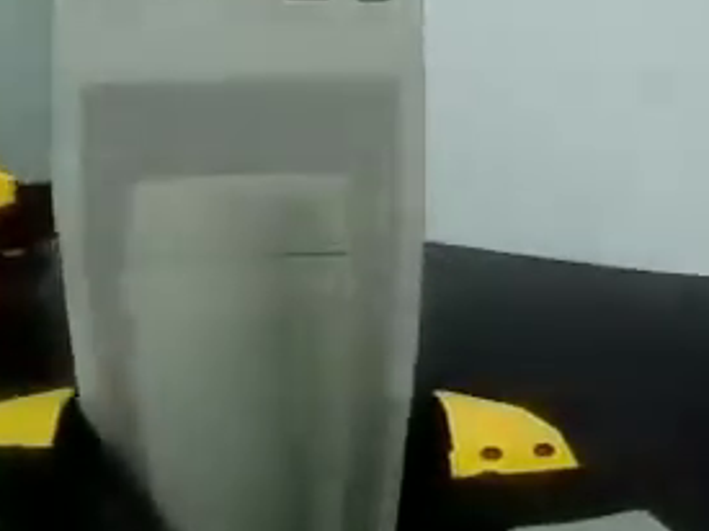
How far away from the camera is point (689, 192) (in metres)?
0.440

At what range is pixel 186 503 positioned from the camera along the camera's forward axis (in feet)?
0.313

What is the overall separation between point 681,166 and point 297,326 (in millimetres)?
481

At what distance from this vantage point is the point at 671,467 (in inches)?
7.67

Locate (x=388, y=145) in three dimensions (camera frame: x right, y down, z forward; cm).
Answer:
(0.5, -1.9, 8.5)

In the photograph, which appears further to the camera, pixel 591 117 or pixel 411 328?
pixel 591 117

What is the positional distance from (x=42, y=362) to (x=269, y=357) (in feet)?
0.829

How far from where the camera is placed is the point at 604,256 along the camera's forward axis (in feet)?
1.647

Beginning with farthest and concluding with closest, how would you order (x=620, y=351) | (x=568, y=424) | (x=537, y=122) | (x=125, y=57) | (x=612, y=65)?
1. (x=537, y=122)
2. (x=612, y=65)
3. (x=620, y=351)
4. (x=568, y=424)
5. (x=125, y=57)

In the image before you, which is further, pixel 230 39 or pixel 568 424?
pixel 568 424

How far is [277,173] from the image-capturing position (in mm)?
83

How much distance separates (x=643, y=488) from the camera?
0.614 feet

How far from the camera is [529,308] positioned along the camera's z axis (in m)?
0.400

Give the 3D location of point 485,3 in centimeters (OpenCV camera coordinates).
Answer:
(14.5, -26.1, 50.7)

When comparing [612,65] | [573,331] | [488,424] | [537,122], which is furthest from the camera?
[537,122]

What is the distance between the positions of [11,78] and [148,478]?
823 millimetres

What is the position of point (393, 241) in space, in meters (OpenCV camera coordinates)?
(0.006, -0.004, 0.089)

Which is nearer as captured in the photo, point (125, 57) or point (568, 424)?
point (125, 57)

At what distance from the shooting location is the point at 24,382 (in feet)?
0.823

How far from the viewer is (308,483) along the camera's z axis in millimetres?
96

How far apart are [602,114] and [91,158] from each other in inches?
19.71

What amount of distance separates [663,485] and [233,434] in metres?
0.187
